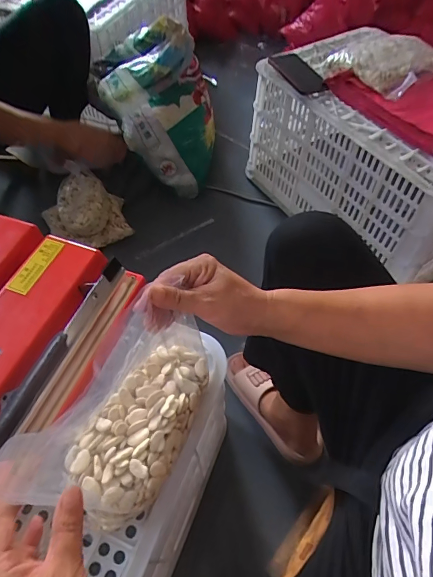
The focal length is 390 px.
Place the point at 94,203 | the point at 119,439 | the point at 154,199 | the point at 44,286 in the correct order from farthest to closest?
the point at 154,199 → the point at 94,203 → the point at 44,286 → the point at 119,439

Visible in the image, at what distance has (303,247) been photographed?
52.6 centimetres

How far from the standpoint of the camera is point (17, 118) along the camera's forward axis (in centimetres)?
101.7

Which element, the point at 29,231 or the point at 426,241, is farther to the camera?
the point at 426,241

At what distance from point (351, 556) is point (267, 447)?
1.237ft

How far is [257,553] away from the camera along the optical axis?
70.1 cm

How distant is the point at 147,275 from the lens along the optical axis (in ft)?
3.39

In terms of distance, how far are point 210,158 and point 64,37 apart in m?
0.46

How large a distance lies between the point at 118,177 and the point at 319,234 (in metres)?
0.76

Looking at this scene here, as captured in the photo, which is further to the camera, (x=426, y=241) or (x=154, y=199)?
(x=154, y=199)

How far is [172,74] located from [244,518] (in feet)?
3.25

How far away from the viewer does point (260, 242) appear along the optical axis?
1.18m

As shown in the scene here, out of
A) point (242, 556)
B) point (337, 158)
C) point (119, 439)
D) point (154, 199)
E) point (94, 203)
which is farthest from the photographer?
point (154, 199)

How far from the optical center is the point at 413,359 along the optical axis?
39.5 centimetres

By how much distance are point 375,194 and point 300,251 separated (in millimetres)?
432

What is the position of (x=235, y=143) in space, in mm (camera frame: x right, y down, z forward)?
(63, -490, 1335)

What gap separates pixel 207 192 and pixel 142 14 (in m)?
0.56

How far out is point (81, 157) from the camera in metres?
1.05

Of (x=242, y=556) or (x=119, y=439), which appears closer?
(x=119, y=439)

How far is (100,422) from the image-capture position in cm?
39.5

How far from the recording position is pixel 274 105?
1.08 meters

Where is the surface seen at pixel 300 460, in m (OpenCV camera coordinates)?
(0.160, 0.327, 0.743)

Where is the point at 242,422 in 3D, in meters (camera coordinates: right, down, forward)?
(0.052, 0.268, 0.779)
